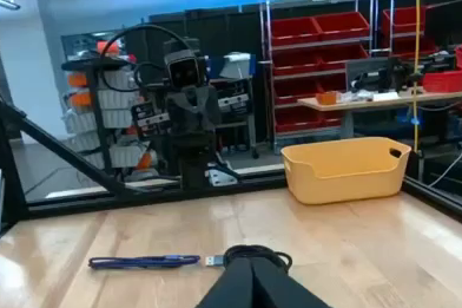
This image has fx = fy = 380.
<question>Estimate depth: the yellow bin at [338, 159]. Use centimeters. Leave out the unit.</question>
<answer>72.6</answer>
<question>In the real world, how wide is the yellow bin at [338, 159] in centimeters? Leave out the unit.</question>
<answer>19.1</answer>
